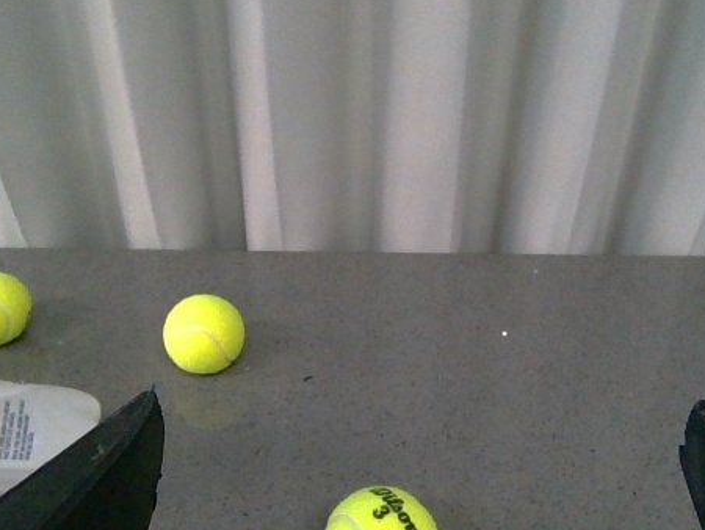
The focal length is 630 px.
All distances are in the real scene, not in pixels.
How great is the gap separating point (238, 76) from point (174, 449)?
371 millimetres

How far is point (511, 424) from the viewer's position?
48.7cm

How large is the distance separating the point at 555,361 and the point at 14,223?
1.973 ft

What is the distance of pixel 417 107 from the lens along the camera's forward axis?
65.8cm

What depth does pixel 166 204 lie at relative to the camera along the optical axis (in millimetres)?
707

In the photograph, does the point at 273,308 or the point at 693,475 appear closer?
the point at 693,475

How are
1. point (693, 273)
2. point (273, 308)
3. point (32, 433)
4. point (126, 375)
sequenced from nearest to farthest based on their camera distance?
point (32, 433) → point (126, 375) → point (273, 308) → point (693, 273)

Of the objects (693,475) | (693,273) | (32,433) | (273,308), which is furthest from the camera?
(693,273)

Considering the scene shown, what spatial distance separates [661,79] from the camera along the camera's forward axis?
666mm

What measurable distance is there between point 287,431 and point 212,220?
348 millimetres

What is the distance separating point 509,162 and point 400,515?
1.560 feet

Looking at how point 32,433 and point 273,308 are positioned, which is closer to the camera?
point 32,433

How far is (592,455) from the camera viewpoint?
460 millimetres

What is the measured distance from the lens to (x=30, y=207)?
2.330 feet

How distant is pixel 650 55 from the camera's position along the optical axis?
648mm

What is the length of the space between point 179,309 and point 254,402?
0.099m

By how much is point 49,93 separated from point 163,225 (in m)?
0.180

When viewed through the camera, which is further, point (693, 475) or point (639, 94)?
point (639, 94)

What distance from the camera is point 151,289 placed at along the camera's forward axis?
654 mm

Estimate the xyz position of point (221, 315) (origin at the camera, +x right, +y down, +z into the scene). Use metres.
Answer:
(-0.109, 0.043, 0.522)

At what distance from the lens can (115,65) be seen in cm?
61.6

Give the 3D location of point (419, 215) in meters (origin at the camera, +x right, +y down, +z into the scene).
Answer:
(0.077, -0.057, 0.724)

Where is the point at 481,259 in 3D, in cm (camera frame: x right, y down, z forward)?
(14.9, -0.6, 72.1)
